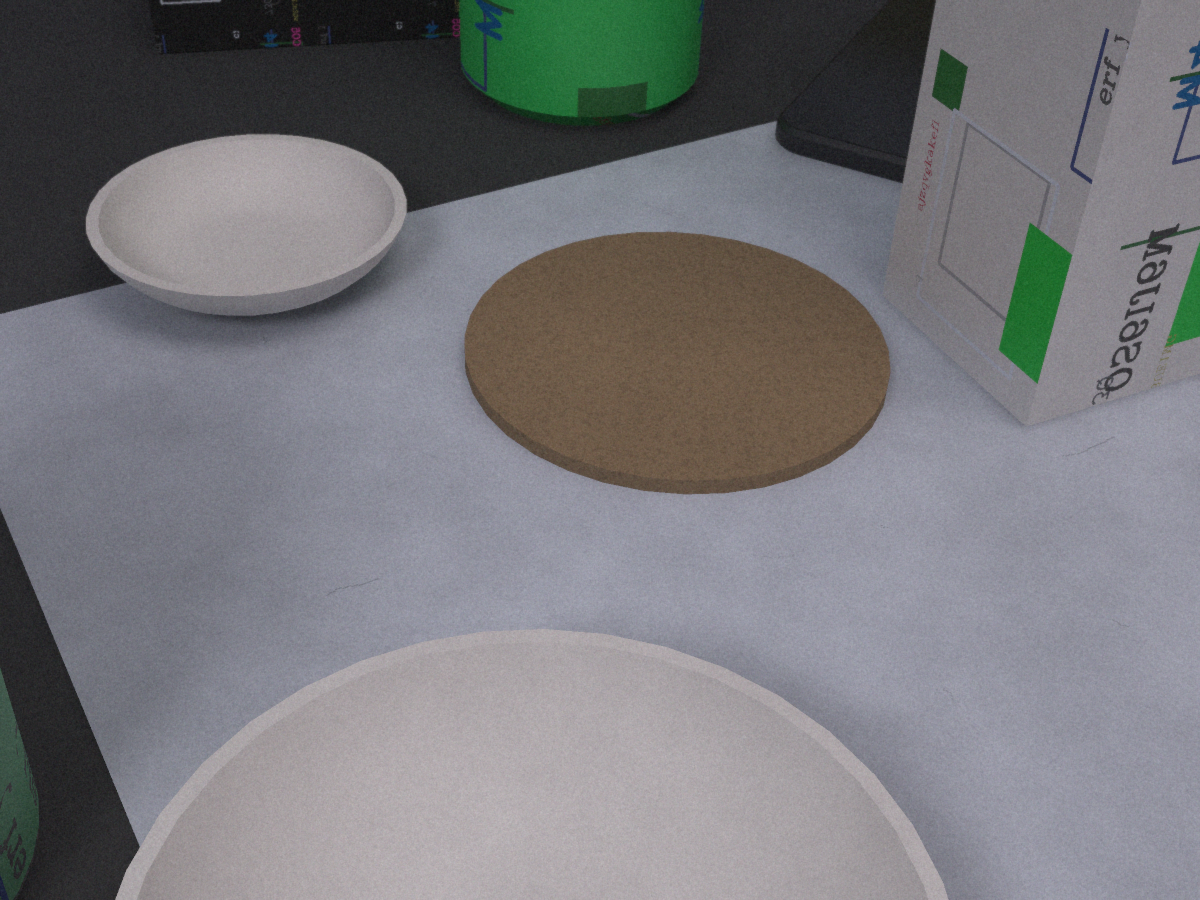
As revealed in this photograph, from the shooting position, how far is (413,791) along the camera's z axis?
259 millimetres

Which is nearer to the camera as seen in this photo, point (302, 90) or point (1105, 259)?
point (1105, 259)

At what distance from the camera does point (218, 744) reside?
0.281 meters

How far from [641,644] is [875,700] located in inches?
2.32

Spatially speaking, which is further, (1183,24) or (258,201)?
(258,201)

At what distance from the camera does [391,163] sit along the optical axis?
451mm

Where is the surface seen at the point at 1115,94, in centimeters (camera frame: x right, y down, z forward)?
(10.3, -7.1, 30.9)

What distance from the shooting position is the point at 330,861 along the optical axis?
24.9 centimetres

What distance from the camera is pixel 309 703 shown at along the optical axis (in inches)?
9.81

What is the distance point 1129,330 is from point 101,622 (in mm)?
235

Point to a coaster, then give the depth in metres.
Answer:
(676, 362), 0.372 metres

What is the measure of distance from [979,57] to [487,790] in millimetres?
196

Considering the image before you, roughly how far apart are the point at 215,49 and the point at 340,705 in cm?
31.4

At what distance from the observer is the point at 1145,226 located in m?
0.338

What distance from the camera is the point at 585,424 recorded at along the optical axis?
352 millimetres

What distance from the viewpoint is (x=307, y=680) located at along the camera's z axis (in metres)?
0.294

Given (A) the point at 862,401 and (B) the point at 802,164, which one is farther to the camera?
(B) the point at 802,164

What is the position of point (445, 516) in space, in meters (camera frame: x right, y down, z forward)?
(-0.033, 0.014, 0.332)
